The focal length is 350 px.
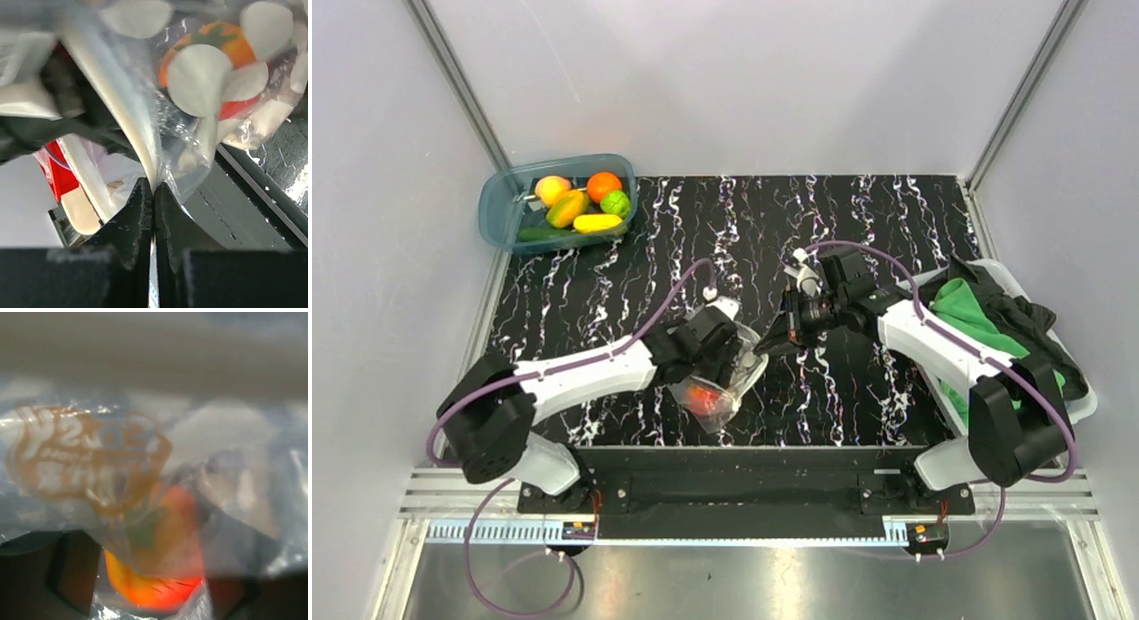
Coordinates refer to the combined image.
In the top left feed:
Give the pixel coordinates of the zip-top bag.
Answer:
(274,92)

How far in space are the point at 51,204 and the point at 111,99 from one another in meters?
2.503

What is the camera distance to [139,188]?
0.131 meters

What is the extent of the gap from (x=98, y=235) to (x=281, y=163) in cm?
24.3

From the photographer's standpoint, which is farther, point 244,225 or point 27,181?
point 27,181

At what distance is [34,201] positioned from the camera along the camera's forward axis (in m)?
2.465

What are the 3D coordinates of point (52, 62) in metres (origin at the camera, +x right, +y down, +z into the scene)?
(-0.045, -0.041, 0.154)

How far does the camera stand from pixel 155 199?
12.0cm

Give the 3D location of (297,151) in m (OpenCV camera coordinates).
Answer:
(0.115, -0.002, 0.277)

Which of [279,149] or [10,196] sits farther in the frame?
[10,196]

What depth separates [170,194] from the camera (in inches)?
4.85

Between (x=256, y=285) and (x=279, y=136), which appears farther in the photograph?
(x=279, y=136)

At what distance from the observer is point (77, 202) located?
62.48 inches

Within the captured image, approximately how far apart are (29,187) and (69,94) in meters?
2.503

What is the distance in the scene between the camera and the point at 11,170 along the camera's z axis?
2.509m

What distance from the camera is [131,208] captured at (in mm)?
109

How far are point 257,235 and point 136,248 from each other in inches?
12.12

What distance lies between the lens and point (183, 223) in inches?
3.82
